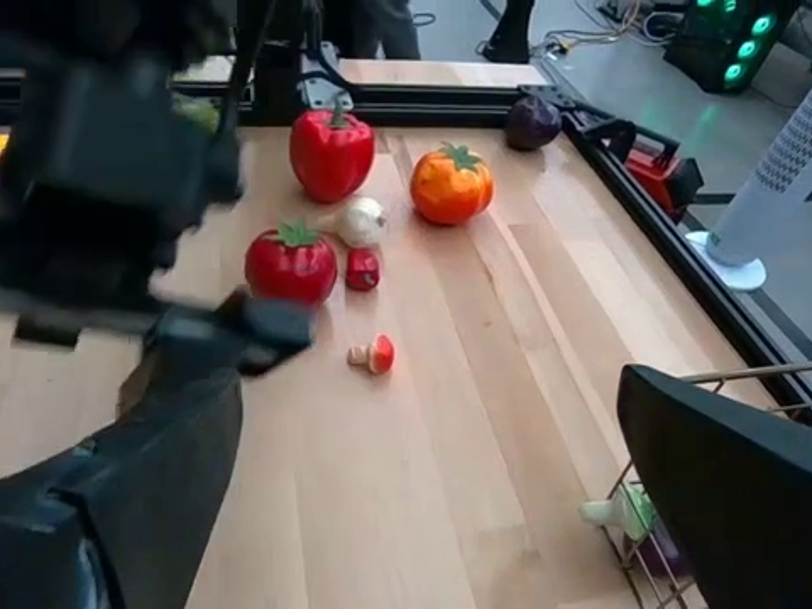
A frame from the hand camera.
With y measured upward from the image's bottom edge, which of the tomato seen at x=452, y=176 or the mushroom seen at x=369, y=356 comes first when sorting by y descending?
=> the tomato
Turn the image upside down: which of the mushroom or the tomato seen at x=452, y=176 would now appear higher?
=> the mushroom
